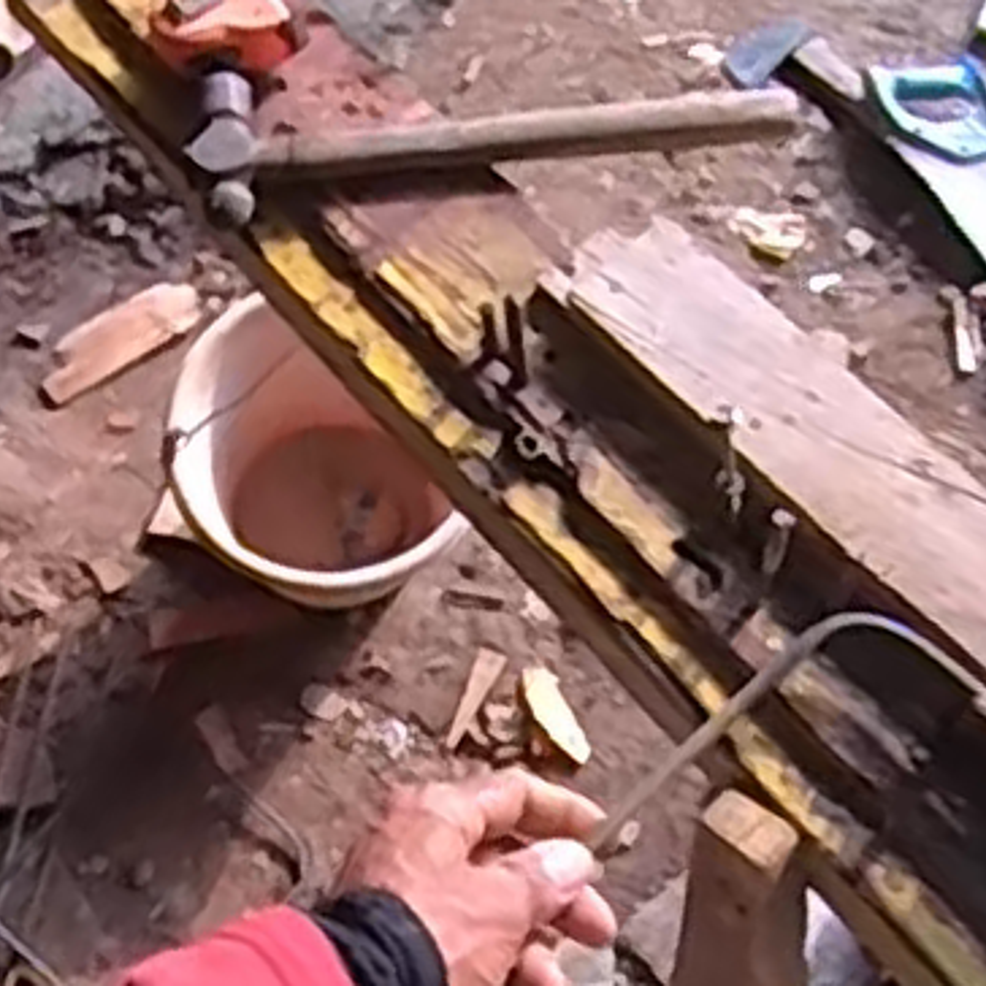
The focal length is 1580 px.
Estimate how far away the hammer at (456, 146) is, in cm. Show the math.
Edges: (201, 110), (797, 130)
Actual span parallel to the image plane: about 27.4 cm
Span in pixels = sqrt((797 - 201)^2 + (130 - 110)^2) = 596 px
Depth = focal length * actual span / span in pixels = 1580 * 27.4 / 596 = 72.6 cm
